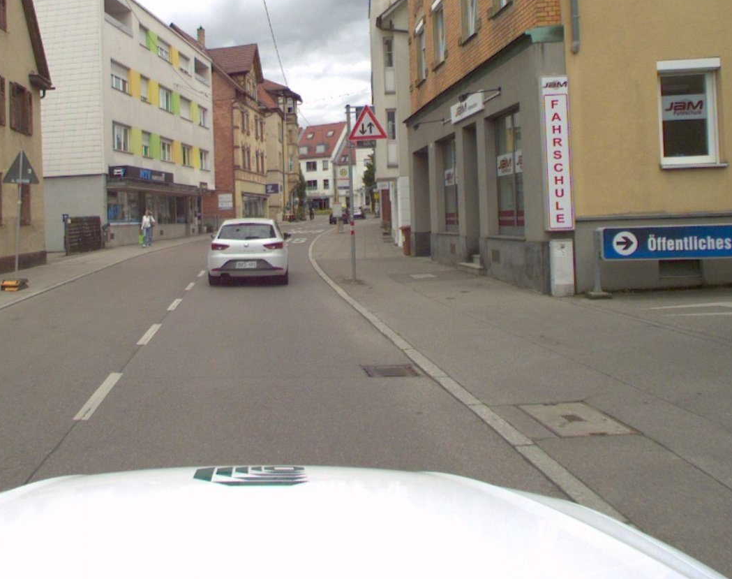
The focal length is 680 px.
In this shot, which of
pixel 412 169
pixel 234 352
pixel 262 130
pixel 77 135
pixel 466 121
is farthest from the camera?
pixel 262 130

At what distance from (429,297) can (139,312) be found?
479 centimetres

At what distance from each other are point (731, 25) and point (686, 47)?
0.71 m

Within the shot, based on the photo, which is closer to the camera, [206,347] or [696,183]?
[206,347]

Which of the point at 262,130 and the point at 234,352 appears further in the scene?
the point at 262,130

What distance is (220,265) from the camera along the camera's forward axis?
44.3 feet

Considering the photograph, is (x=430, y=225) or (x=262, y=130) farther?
(x=262, y=130)

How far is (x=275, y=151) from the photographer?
2767 inches

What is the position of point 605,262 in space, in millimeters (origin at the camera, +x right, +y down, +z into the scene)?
(3740, -486, 11920)

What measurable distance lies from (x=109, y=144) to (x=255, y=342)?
25.4 metres

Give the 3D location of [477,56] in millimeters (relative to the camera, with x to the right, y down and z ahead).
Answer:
(2297, -4935, 14717)

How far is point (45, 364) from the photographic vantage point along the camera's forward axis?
668cm

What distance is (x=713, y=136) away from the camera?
39.5ft

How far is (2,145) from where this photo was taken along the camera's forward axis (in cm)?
1677

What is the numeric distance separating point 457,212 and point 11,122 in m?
12.5

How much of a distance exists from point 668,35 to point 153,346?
9567mm

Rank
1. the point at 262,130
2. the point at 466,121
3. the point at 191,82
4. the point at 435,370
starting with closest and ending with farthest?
the point at 435,370
the point at 466,121
the point at 191,82
the point at 262,130

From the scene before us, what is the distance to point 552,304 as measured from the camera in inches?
421

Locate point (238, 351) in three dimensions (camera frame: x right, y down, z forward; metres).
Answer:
(-1.44, 0.68, 7.47)

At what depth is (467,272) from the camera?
50.3 ft

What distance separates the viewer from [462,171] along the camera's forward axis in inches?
627

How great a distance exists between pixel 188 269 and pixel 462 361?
42.1 ft

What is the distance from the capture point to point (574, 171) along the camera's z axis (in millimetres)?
11833
